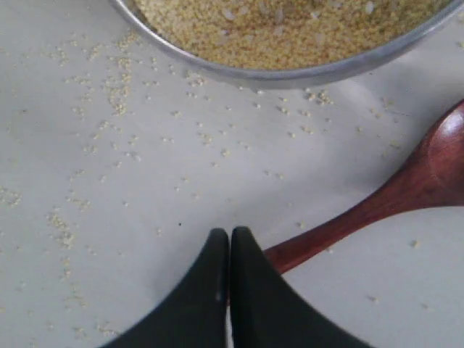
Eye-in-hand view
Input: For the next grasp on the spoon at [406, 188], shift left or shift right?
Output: right
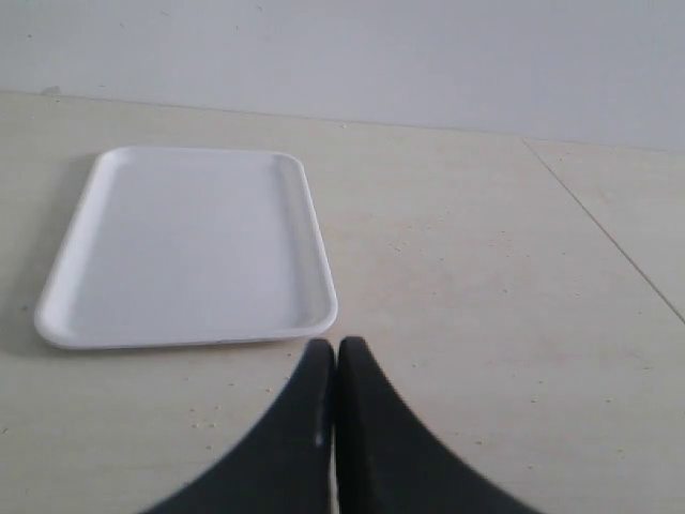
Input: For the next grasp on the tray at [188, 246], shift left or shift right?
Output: left
